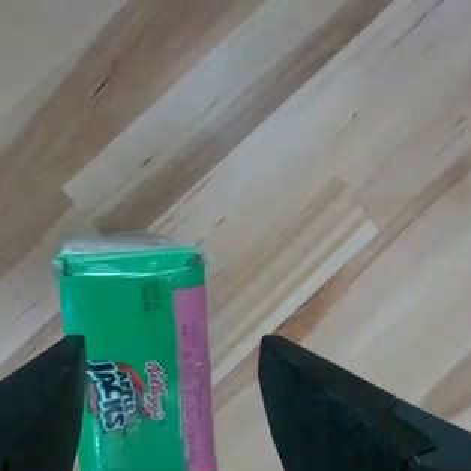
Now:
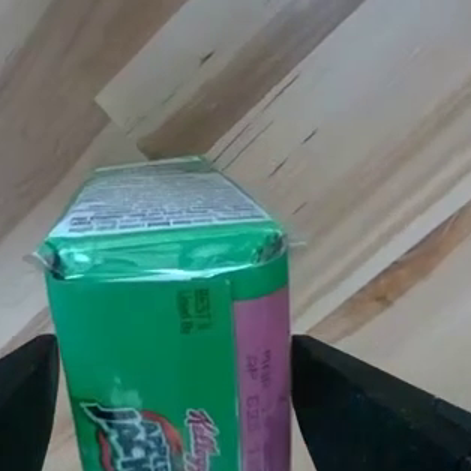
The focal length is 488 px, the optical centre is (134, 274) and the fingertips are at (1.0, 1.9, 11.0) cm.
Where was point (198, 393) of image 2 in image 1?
[153, 350]
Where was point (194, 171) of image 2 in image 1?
[139, 238]
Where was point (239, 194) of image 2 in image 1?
[175, 242]
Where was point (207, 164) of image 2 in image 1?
[149, 234]
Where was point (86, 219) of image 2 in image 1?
[80, 248]
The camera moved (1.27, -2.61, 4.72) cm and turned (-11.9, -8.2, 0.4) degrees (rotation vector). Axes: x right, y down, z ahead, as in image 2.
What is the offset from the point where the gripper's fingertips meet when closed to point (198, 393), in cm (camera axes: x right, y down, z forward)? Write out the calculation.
Match in image 1: (153, 350)
Lens distortion: small
Without the rotation = (153, 350) rotated by (11.9, 8.2, -0.4) degrees = (224, 248)
Shift in y = 248 - 393 = -145 px
Pixels from centre = 248 - 274 = -26 px
Depth = (focal length × move down - pixels from centre × move ahead) / shift = (488 × (-2.61) - (-26) × 4.72) / (-145) = (-1273.68 - (-122.72)) / (-145) = -1150.96 / (-145) = 7.9 cm
Right of the camera = (x - centre x) × depth / focal length = (198 - 134) × 7.9 / 488 = 1.0 cm
Down from the camera = (y - centre y) × depth / focal length = (393 - 274) × 7.9 / 488 = 1.9 cm
Offset = (right, down, depth) - fingertips = (1.0, 1.9, 7.9) - (1.0, 1.9, 11.0) = (0.0, 0.0, -3.1) cm
Between the fingers? maybe
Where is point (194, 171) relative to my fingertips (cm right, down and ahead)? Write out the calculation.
Match in image 1: (139, 238)
Lens distortion: small
Without the rotation = (139, 238) rotated by (11.9, 8.2, -0.4) degrees = (211, 131)
Shift in y = 131 - 171 = -40 px
Pixels from centre = 131 - 274 = -143 px
Depth = (focal length × move down - pixels from centre × move ahead) / shift = (488 × (-2.61) - (-143) × 4.72) / (-40) = (-1273.68 - (-674.96)) / (-40) = -598.72 / (-40) = 15.0 cm
Right of the camera = (x - centre x) × depth / focal length = (194 - 134) × 15.0 / 488 = 1.8 cm
Down from the camera = (y - centre y) × depth / focal length = (171 - 274) × 15.0 / 488 = -3.2 cm
Offset = (right, down, depth) - fingertips = (1.8, -3.2, 15.0) - (1.0, 1.9, 11.0) = (0.8, -5.1, 4.0) cm
Between the fingers? no
